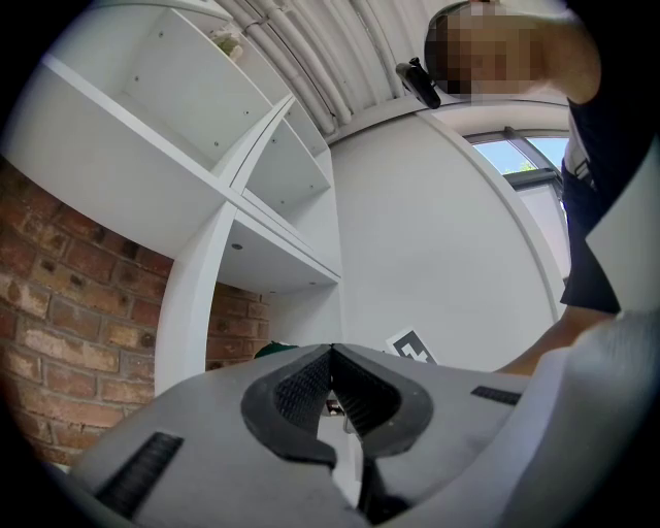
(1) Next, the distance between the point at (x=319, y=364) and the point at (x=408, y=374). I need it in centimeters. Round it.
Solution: About 5 cm.
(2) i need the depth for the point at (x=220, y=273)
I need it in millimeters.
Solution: It's roughly 278 mm from the lens.
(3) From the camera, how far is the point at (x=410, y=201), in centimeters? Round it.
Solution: The depth is 76 cm.
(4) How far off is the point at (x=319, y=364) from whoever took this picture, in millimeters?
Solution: 88 mm from the camera.
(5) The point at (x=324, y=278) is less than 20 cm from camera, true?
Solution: No
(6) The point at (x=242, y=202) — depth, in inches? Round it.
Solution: Estimated at 6 in.
